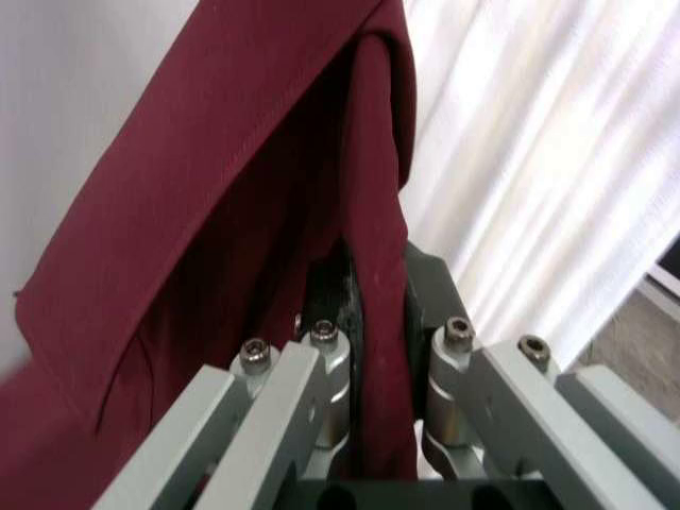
Input: How far does the surface at [262, 101] lie from the point of view of this shot (cm)? Answer in JSON.
Output: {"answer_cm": 11.0}
